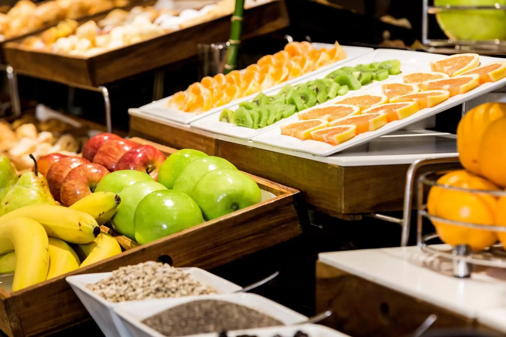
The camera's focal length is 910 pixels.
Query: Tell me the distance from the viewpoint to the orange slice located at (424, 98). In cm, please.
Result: approximately 112.3 cm
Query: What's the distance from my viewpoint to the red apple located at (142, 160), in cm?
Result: approximately 127.2 cm
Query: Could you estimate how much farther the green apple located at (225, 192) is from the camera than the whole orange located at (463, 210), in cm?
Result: approximately 24.4 cm
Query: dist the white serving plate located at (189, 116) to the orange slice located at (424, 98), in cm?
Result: approximately 40.8 cm
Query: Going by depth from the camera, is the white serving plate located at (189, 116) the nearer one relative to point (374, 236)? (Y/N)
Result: N
